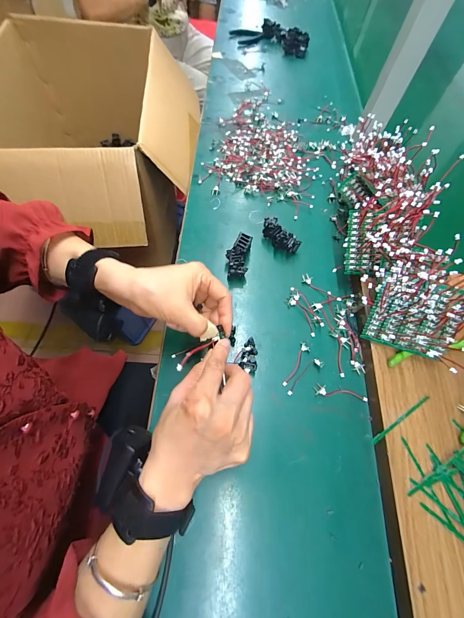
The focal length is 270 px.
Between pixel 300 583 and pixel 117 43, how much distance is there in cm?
112.1

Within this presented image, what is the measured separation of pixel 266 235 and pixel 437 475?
34.7 centimetres

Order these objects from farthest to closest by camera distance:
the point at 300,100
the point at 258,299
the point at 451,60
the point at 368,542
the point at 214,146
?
the point at 451,60 > the point at 300,100 > the point at 214,146 > the point at 258,299 > the point at 368,542

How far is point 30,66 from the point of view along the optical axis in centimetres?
76.4

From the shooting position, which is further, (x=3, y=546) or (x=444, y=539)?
(x=444, y=539)

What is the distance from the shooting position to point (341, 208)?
45.5cm

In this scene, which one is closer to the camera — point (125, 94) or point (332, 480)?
point (332, 480)

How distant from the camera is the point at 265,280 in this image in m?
0.394

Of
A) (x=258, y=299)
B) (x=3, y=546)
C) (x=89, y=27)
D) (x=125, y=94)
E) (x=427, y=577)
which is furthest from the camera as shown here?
(x=125, y=94)

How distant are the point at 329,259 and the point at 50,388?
38.5 cm

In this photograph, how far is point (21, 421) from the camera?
222 mm

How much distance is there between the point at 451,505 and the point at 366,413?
0.332ft

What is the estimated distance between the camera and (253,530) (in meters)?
0.267

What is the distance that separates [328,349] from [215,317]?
0.514 feet

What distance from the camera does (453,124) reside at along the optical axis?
0.989 metres

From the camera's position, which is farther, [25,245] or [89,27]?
[89,27]

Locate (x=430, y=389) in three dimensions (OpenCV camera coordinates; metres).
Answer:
(0.225, 0.091, 0.306)

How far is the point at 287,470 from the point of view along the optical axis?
0.942ft

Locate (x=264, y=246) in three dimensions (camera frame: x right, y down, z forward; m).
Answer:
(0.050, -0.097, 0.417)

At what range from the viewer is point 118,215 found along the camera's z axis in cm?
51.9

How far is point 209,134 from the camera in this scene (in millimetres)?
533

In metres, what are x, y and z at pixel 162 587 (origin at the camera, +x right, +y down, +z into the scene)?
(-0.065, 0.261, 0.253)

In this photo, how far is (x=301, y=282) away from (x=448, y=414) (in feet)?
0.743
